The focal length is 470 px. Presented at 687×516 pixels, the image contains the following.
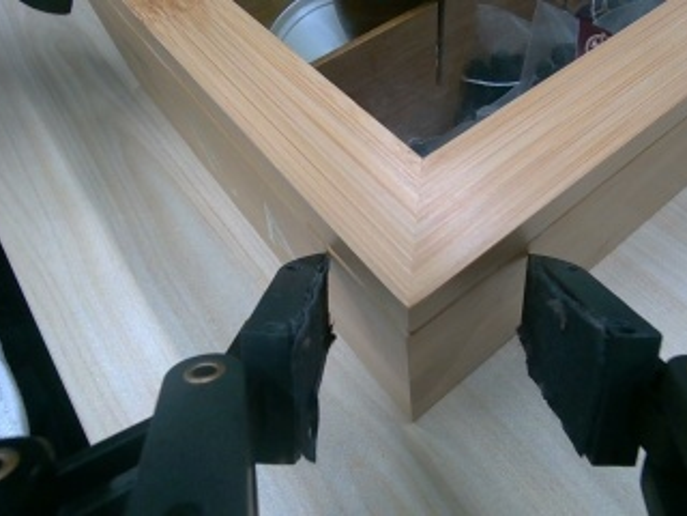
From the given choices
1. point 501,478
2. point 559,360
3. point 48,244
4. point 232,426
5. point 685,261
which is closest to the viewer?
point 232,426

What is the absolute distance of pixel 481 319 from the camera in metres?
0.097

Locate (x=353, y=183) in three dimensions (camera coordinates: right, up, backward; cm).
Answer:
(0.2, 1.3, -8.1)

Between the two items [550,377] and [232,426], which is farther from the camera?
[550,377]

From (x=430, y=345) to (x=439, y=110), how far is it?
0.116 m

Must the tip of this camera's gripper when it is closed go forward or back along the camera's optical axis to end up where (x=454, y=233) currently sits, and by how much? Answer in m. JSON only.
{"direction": "back", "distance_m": 0.030}

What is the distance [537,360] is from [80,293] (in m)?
0.179

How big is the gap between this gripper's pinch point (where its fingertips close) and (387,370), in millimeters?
32

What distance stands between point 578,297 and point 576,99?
0.050 metres

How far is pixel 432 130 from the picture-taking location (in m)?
0.180

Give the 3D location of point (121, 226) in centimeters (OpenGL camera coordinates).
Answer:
(-9.6, 1.4, -21.1)

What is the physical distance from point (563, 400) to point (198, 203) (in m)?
0.176

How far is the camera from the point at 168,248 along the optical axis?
0.662 ft

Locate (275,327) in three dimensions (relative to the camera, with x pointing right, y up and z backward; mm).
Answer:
(-10, -10, -70)

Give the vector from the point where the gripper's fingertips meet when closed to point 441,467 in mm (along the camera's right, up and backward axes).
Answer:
(11, -58, -31)

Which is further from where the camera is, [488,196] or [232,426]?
[488,196]

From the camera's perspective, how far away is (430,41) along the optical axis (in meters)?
0.151

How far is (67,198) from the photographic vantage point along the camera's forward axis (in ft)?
0.737

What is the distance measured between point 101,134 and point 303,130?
19.7 cm

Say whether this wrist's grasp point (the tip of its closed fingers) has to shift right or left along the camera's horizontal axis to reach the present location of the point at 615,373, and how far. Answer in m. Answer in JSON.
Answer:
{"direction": "right", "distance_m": 0.021}

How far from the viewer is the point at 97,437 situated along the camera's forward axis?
164 mm

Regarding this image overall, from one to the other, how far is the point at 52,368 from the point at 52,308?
2.3 centimetres

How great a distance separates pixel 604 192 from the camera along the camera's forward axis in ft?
0.297

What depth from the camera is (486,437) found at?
14.4 cm

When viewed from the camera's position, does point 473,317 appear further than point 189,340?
No

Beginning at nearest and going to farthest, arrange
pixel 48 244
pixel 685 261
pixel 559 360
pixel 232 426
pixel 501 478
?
pixel 232 426 < pixel 559 360 < pixel 501 478 < pixel 685 261 < pixel 48 244

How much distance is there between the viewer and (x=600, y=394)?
6.7 cm
